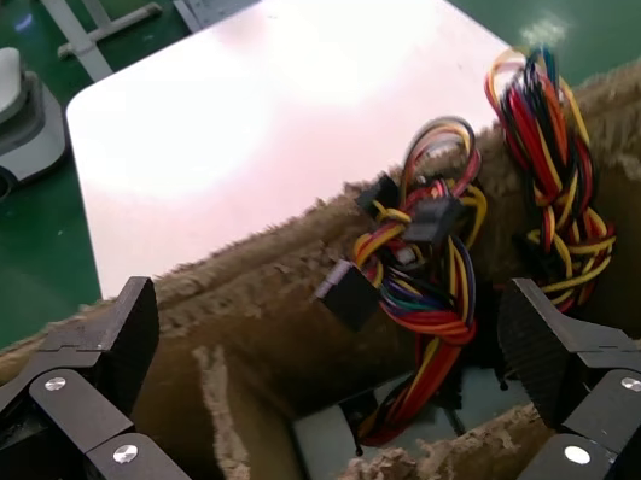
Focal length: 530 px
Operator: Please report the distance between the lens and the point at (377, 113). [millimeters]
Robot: 629
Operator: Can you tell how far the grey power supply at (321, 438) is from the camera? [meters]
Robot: 0.270
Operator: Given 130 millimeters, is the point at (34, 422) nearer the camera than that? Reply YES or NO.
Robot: YES
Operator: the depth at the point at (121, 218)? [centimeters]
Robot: 63.8
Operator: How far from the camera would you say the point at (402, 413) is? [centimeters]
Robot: 24.8
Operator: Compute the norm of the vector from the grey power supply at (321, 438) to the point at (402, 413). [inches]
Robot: 1.9
